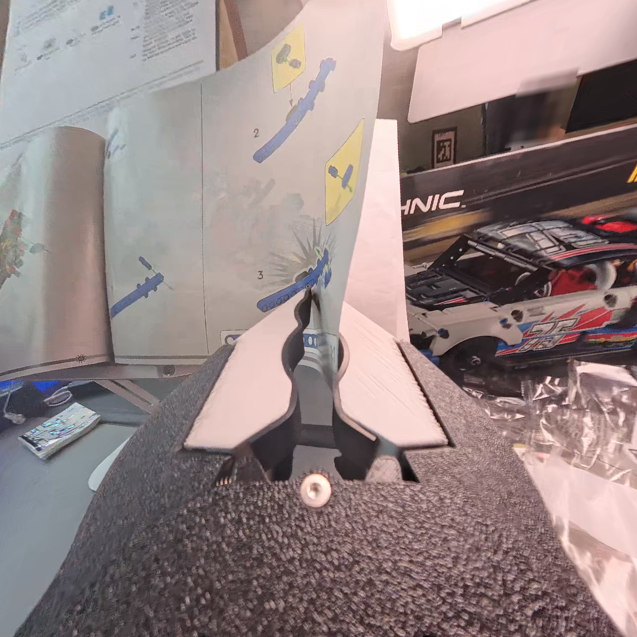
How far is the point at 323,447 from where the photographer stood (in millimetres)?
307

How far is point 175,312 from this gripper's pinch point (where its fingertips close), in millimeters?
112

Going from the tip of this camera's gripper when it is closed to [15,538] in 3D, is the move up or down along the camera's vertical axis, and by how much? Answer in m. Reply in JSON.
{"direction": "down", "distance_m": 0.247}

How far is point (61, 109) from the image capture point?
26.1 cm

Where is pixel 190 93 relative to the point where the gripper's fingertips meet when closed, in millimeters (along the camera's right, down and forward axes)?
(-93, -149, 42)

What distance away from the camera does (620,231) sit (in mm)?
198

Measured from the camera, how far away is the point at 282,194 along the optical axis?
0.17 m

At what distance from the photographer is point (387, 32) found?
0.23 m

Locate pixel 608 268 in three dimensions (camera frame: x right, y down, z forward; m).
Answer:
(0.229, -0.039, 0.211)

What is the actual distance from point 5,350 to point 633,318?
510 mm

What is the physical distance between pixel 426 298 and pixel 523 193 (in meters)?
0.12

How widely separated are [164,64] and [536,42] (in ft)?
0.99

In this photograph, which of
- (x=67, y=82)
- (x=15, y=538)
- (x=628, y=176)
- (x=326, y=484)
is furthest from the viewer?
(x=15, y=538)

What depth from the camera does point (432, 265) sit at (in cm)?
27.2

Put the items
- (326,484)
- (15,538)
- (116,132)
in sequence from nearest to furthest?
(326,484)
(116,132)
(15,538)

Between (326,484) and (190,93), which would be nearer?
(326,484)

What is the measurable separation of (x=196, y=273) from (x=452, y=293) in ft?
0.79

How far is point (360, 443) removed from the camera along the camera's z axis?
69 millimetres

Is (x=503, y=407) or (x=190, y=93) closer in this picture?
(x=190, y=93)

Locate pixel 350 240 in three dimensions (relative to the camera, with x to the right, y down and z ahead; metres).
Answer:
(0.013, -0.031, 0.105)

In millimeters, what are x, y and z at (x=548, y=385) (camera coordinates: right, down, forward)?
(219, 63, 254)

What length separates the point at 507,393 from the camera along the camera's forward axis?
298mm

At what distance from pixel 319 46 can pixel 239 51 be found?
0.12 m

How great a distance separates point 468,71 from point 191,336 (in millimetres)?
316

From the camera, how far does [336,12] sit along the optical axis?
13.6 cm

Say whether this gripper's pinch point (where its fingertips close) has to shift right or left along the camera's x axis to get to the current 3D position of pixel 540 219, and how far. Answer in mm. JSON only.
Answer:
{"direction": "right", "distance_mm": 180}

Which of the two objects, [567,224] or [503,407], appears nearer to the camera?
[567,224]
